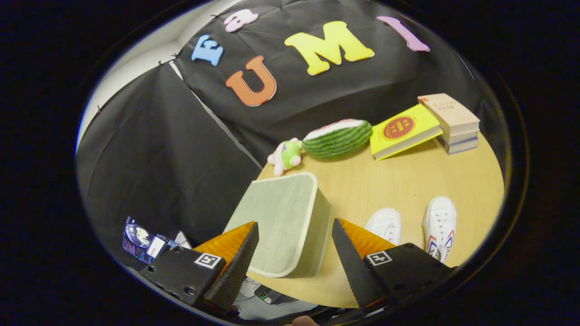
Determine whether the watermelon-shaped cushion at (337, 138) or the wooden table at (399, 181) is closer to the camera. The wooden table sits closer.
